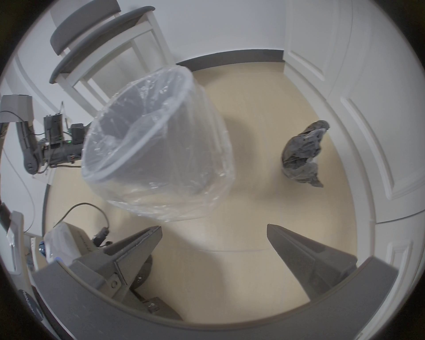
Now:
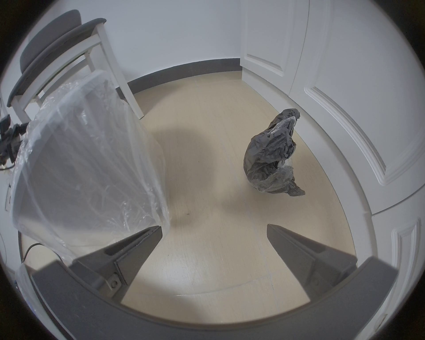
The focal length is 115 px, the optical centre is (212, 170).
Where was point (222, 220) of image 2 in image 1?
[256, 194]
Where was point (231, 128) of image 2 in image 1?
[271, 121]
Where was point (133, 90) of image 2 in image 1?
hidden
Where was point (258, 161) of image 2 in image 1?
[293, 155]
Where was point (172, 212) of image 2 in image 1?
[218, 183]
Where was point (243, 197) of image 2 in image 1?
[275, 180]
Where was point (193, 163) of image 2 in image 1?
[238, 147]
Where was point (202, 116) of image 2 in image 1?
[247, 106]
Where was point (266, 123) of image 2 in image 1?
[303, 121]
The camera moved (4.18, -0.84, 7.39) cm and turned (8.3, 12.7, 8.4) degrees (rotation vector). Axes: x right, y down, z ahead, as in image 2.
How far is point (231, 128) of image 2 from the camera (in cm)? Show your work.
In image 1: (271, 121)
Lens distortion: too large to triangulate
Depth by eye: about 34.6 cm
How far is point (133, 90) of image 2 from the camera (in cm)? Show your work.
In image 1: hidden, so can't triangulate
Depth by eye: about 58.0 cm
